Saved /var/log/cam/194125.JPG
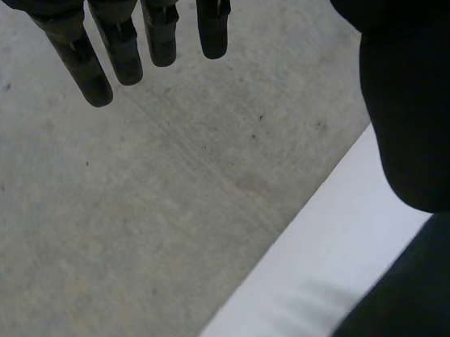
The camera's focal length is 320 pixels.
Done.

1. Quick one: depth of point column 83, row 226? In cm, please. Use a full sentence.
From the lens, point column 83, row 226 is about 48.6 centimeters away.
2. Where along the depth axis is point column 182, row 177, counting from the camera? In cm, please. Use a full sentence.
Seen from the camera, point column 182, row 177 lies at a depth of 53.5 centimeters.
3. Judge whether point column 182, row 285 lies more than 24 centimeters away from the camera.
yes
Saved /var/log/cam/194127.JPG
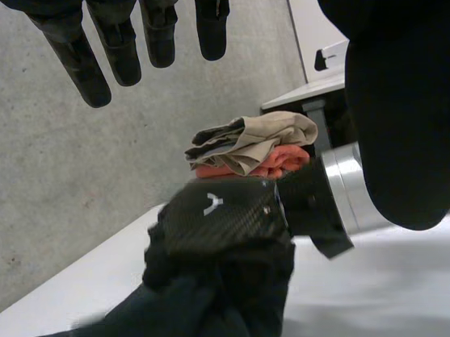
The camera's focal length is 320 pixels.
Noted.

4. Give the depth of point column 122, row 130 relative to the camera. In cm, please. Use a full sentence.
By my estimate, point column 122, row 130 is 91.7 centimeters from the camera.
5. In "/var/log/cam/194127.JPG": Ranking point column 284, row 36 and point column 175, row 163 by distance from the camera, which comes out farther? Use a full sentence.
When point column 284, row 36 and point column 175, row 163 are compared by camera distance, the farther is point column 284, row 36.
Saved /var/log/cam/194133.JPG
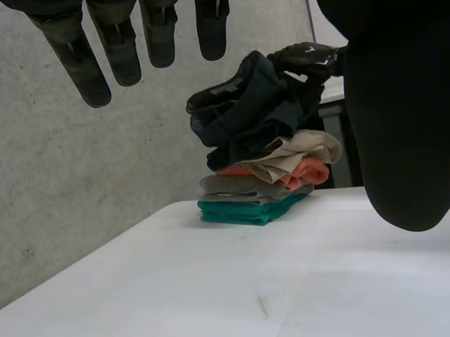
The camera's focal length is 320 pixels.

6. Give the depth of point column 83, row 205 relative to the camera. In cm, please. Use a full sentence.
Measured from the camera, point column 83, row 205 is 75.7 centimeters away.
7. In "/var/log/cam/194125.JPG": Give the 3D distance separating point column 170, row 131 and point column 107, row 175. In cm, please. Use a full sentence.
From point column 170, row 131 to point column 107, row 175 it is 12.7 centimeters.
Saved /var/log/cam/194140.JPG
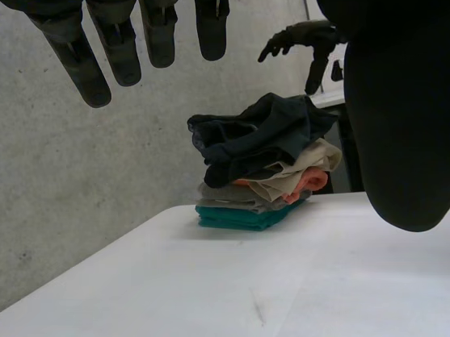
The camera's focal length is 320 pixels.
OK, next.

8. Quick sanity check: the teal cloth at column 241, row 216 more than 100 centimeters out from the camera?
no
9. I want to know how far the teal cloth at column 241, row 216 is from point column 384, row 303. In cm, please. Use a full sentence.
The distance of the teal cloth at column 241, row 216 from point column 384, row 303 is about 33.4 centimeters.
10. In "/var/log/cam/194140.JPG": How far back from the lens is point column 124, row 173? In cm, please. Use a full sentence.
Along the camera's viewing axis, point column 124, row 173 is 87.5 centimeters out.
